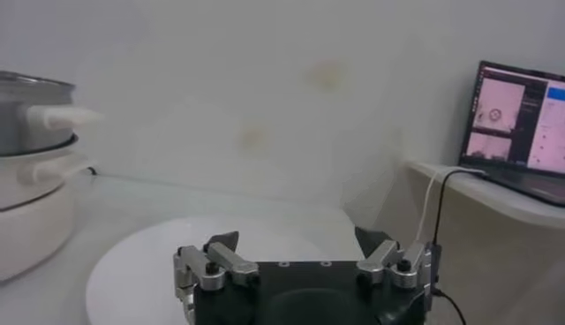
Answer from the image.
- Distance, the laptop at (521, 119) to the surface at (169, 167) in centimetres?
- About 86.1cm.
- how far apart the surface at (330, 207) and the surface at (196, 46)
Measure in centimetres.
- About 50.3cm.
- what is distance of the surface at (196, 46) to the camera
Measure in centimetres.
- About 66.5cm.
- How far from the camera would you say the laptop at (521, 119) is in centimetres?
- About 69.7cm.
